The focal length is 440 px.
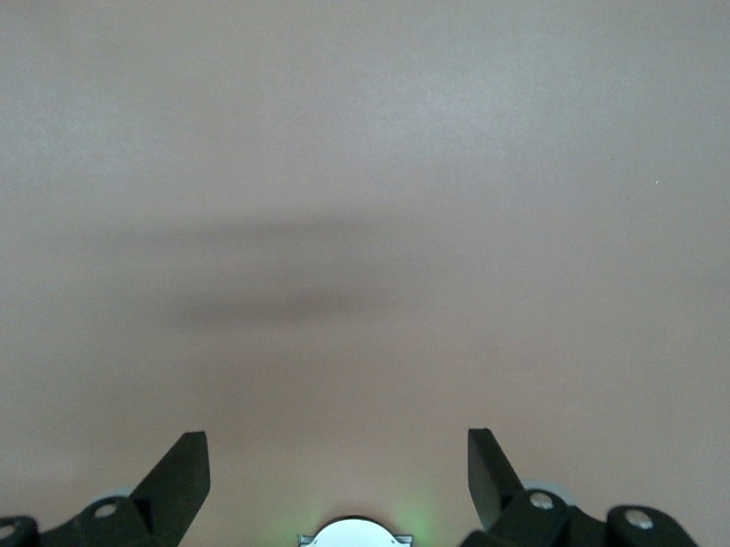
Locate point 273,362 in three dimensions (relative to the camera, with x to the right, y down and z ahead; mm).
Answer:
(-138, 128, 642)

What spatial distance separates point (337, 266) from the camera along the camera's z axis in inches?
23.62

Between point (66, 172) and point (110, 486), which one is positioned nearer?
point (66, 172)

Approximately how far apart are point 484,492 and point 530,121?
0.511 metres

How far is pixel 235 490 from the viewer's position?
27.78 inches

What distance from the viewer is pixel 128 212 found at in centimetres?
58.9

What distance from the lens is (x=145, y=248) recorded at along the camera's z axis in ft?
1.977

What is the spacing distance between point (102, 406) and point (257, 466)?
0.256 m

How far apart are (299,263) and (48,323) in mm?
384

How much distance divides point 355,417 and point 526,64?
0.529m

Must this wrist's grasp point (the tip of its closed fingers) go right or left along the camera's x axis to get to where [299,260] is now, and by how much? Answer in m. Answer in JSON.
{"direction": "left", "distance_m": 0.082}

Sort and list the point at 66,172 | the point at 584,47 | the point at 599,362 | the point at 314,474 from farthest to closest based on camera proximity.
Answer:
the point at 314,474
the point at 599,362
the point at 66,172
the point at 584,47

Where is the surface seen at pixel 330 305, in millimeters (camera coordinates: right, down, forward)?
(-52, 43, 616)

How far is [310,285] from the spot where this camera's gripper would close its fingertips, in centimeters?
45.2

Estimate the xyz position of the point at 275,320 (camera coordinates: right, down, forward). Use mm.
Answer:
(-131, 64, 625)

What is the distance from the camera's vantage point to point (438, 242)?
1.922ft

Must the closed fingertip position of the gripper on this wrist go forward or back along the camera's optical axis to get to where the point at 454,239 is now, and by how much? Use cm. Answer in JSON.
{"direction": "forward", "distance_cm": 42.0}

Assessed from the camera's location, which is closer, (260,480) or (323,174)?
(323,174)

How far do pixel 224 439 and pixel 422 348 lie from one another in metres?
0.340

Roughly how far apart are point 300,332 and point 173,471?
50.6 cm

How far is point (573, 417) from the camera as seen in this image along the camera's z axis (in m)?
0.650

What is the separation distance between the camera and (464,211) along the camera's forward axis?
57.3cm

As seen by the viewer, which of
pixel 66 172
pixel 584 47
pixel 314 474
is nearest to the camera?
pixel 584 47

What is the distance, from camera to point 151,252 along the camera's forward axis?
60.3cm

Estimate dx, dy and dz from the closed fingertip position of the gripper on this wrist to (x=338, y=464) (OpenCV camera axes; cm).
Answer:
(-3.6, 23.5, 52.2)

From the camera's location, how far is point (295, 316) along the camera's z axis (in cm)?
62.1
